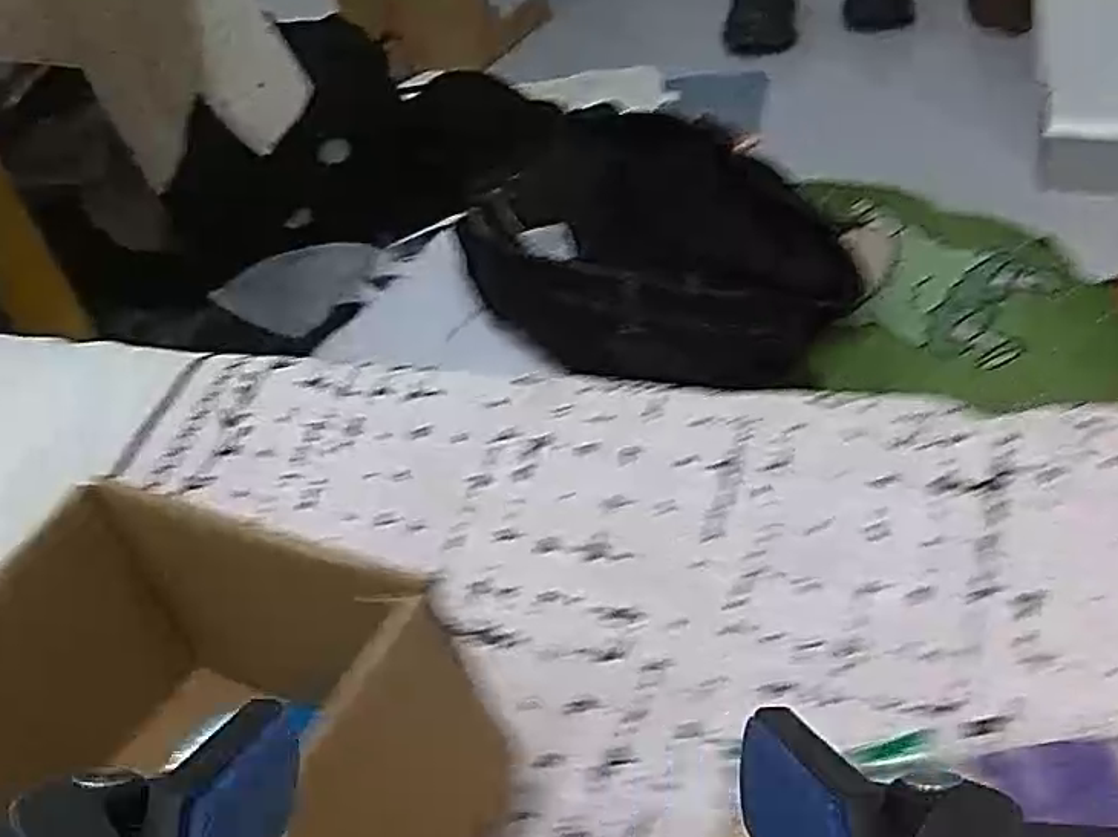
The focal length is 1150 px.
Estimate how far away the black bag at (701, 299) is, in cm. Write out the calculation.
True size ≈ 33.4 cm
Endpoints: (536, 159), (794, 377)
Apparent size = √((794 - 536)² + (377 - 159)²) = 338 px
Depth = focal length × true size / apparent size = 1150 × 33.4 / 338 = 113.6 cm
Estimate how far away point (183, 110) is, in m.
1.245
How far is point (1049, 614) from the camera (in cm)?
32.8
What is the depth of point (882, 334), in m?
1.132
